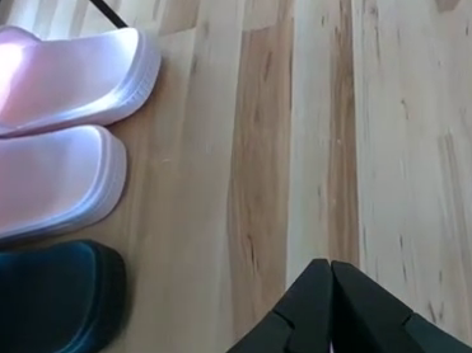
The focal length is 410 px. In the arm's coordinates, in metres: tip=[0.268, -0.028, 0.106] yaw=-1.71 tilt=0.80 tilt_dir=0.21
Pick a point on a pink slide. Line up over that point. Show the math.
Pink slide: at (28, 85)
Where the gripper would land: (395, 330)
Offset right in the picture ≈ -0.289 m
Offset up in the picture ≈ 0.209 m
Picture right, in the arm's axes = (cos(yaw), sin(yaw)) = (cos(-1.71), sin(-1.71)) = (-0.139, -0.990)
Picture up, in the arm's axes = (-sin(yaw), cos(yaw)) = (0.990, -0.139)
Move = offset right × picture right + offset up × picture up = -0.289 × (-0.139, -0.990) + 0.209 × (0.990, -0.139) = (0.247, 0.257) m
Target = tip + move = (0.268, -0.028) + (0.247, 0.257) = (0.515, 0.229) m
Distance to move = √(0.247² + 0.257²) = 0.356 m
Lined up to begin with (within 0.02 m)? 0.356 ≥ 0.02, so no
